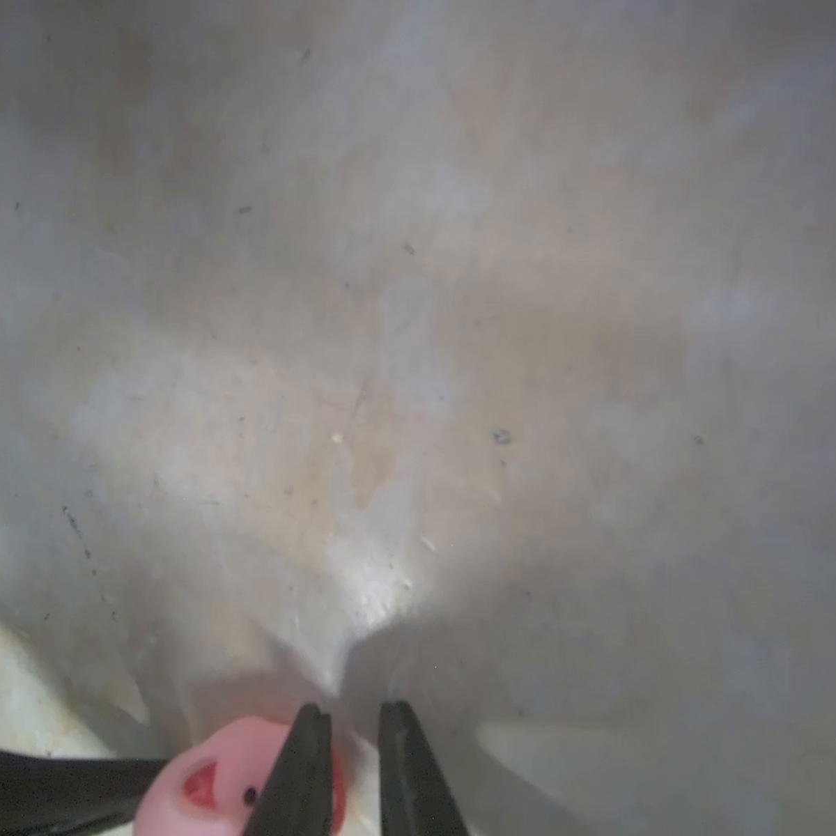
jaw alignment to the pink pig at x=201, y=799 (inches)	1.4 to the left, 0.5 down
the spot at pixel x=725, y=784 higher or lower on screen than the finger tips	lower
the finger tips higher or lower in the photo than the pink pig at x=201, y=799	higher
